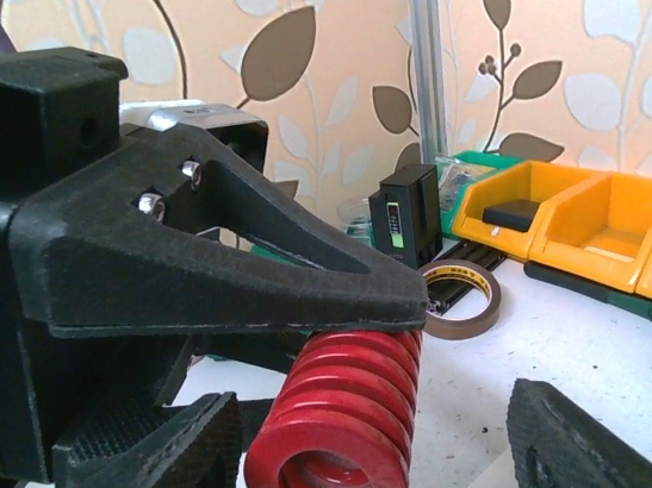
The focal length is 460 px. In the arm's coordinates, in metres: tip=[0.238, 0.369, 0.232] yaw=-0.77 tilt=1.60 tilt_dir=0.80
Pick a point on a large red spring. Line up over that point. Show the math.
Large red spring: at (327, 462)
Spot straight below the gripper: (366, 408)
Gap right in the picture ≈ -0.008 m
Gap up in the picture ≈ -0.010 m
Picture right, in the arm's axes = (cos(yaw), sin(yaw)) = (cos(-0.77), sin(-0.77)) = (0.718, -0.696)
Picture up, in the arm's axes = (-sin(yaw), cos(yaw)) = (0.696, 0.718)
Move = gap right × picture right + gap up × picture up = -0.008 × (0.718, -0.696) + (-0.010) × (0.696, 0.718) = (-0.013, -0.002) m
Target = tip + move = (0.238, 0.369) + (-0.013, -0.002) = (0.225, 0.367) m
Length of the move = √((-0.013)² + (-0.002)²) = 0.013 m
Lined up before the move (within 0.02 m)? 0.013 < 0.02, so yes
